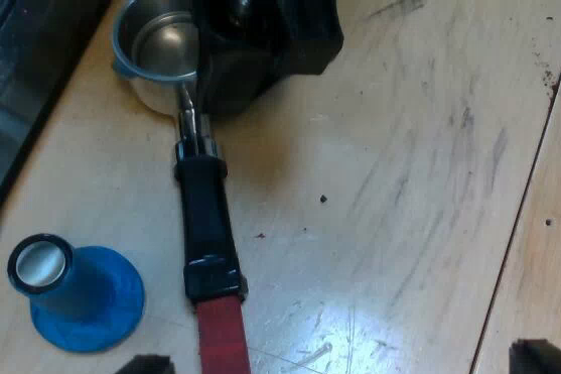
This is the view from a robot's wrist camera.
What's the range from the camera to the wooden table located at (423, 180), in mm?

331

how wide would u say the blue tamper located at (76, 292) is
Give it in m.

0.049

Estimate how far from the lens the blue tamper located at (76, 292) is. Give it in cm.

24.5

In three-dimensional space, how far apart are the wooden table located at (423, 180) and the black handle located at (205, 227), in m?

0.120

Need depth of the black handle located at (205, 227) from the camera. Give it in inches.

11.3

